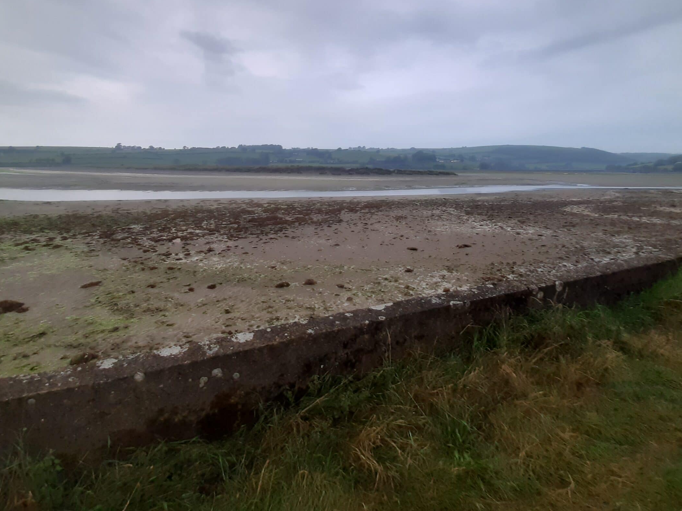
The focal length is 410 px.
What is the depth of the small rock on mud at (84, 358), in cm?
235.9
